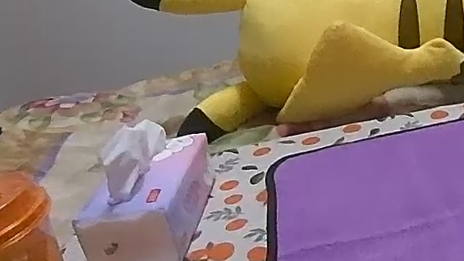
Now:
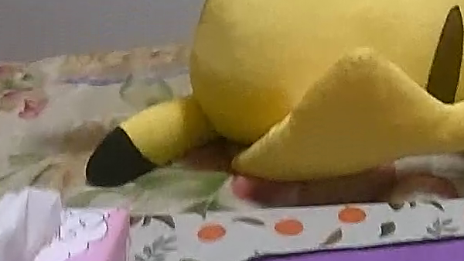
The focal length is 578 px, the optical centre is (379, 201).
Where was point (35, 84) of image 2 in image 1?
[128, 100]
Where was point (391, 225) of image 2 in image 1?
[377, 129]
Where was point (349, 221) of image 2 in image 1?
[349, 131]
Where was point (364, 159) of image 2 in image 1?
[358, 94]
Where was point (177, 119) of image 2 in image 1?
[235, 97]
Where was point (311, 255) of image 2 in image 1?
[322, 150]
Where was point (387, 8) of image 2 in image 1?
out of view
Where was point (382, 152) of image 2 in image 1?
[369, 88]
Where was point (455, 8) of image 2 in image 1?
out of view
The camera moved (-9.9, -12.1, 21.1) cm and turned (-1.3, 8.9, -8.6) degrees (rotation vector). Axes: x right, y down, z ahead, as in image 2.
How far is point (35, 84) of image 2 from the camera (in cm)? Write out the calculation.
Match in image 1: (128, 100)
Lens distortion: too large to triangulate
Depth by eye ≈ 66.3 cm
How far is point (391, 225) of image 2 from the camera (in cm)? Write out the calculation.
Match in image 1: (377, 129)
Lens distortion: small
With the camera's turn undone = (377, 129) rotated by (1.3, -8.9, 8.6) degrees = (299, 108)
Disparity in y = 108 - 225 = -117 px
Pixels from centre = 108 - 201 = -93 px
Depth = (focal length · move down - pixels from centre · move ahead) / disparity = (578 · (-12.1) - (-93) · 21.1) / (-117) = (-6993.8 - (-1962.3)) / (-117) = -5031.5 / (-117) = 43.0 cm
